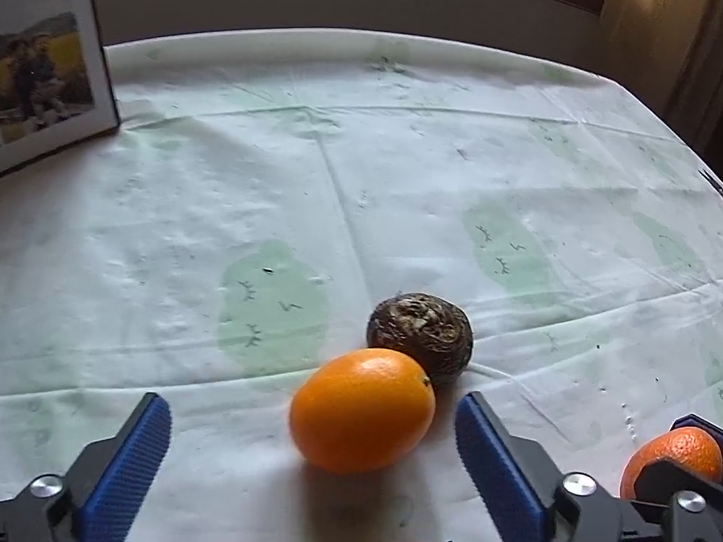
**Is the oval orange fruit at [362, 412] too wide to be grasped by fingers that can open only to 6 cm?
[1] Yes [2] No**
[2]

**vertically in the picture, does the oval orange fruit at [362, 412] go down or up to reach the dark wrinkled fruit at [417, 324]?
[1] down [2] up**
[2]

